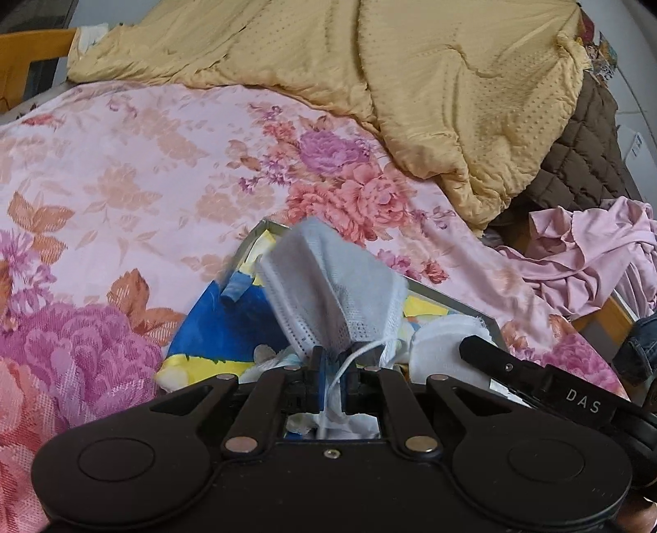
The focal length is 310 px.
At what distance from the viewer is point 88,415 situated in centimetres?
12.5

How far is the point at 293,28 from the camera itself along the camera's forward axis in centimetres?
51.9

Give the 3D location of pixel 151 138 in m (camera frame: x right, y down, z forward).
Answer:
(-0.238, -0.189, 0.321)

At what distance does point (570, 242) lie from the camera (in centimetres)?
46.9

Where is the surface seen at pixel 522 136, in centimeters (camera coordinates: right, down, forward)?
(44.7, -34.5, 56.2)

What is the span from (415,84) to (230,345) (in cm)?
75.1

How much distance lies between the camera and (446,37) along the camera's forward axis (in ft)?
2.10

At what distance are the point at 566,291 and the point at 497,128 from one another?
42.9 centimetres

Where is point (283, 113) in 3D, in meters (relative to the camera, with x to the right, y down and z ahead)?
(-0.089, -0.312, 0.501)

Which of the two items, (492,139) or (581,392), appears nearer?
(581,392)

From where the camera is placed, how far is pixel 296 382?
10.2cm

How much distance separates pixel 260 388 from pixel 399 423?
0.137 ft

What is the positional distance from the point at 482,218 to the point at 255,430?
25.83 inches

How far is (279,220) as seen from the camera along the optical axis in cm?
38.8

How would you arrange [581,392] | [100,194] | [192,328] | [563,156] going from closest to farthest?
1. [581,392]
2. [192,328]
3. [100,194]
4. [563,156]

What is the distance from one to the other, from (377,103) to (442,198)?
0.25m

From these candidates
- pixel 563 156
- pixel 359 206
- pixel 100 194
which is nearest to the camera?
pixel 100 194

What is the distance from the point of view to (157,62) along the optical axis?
413 mm

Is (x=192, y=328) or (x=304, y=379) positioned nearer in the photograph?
(x=304, y=379)

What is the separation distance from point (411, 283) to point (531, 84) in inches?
26.52

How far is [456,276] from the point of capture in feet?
1.56

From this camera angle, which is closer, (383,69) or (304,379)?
(304,379)

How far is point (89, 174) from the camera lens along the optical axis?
0.21 m
